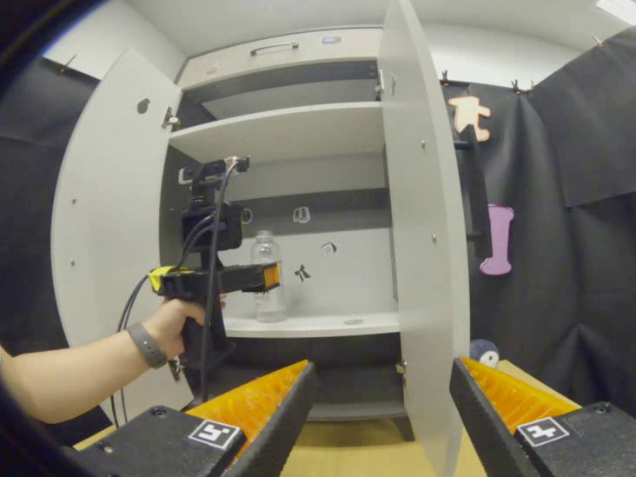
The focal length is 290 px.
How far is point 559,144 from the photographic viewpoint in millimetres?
755

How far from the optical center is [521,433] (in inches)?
1.91

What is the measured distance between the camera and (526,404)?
6.7 centimetres

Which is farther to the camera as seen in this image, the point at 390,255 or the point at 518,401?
the point at 390,255

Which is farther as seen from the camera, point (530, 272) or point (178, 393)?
point (530, 272)

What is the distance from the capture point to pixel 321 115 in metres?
0.490

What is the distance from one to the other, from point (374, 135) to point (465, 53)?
1105 millimetres

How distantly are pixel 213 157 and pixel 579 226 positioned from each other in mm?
1283

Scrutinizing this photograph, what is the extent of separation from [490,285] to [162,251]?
1035mm

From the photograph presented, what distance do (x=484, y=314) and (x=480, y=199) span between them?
0.886 meters

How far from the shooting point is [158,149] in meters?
0.490

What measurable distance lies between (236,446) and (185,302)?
25.1 cm

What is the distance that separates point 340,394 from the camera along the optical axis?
1.934ft

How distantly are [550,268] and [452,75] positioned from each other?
3.552 ft

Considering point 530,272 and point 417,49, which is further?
point 530,272

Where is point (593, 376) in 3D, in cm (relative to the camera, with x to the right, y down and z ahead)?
(111.0, 66.0, 57.7)

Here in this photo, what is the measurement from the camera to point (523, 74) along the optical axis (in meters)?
0.900

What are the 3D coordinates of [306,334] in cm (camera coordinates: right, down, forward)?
(-2.6, 19.0, 46.7)

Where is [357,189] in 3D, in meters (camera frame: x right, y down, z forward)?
(0.100, -0.145, 0.712)

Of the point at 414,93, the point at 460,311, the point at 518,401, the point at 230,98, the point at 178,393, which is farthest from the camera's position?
the point at 230,98

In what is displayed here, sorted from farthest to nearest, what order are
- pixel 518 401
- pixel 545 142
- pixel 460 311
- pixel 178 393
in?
1. pixel 545 142
2. pixel 178 393
3. pixel 460 311
4. pixel 518 401

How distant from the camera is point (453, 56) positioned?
100.1 cm

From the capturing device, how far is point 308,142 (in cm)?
62.0
